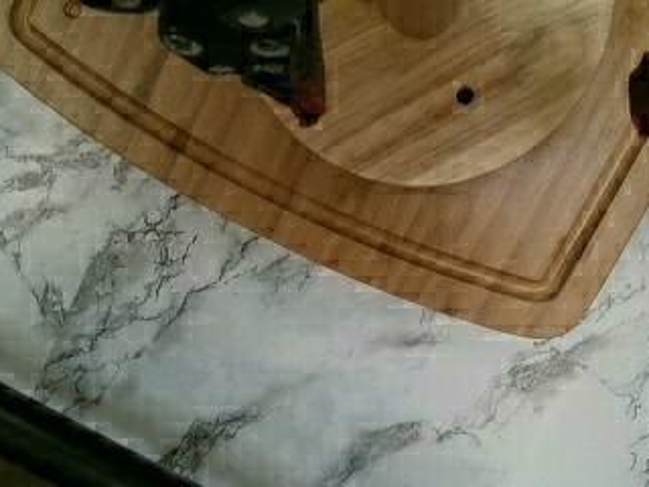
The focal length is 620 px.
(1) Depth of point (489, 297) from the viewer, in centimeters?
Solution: about 26.9 cm
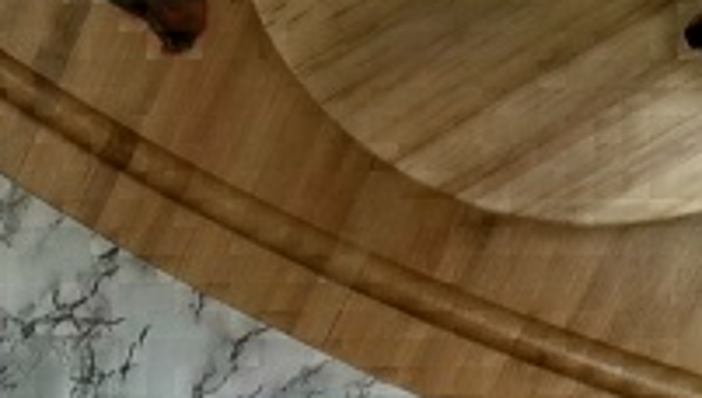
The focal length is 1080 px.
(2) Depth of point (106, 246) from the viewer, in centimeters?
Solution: about 26.0 cm
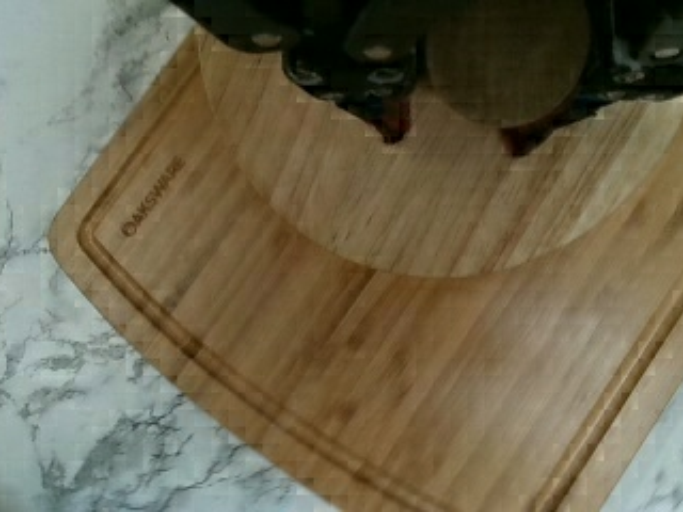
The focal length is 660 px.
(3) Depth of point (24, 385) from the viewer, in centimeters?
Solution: about 35.3 cm
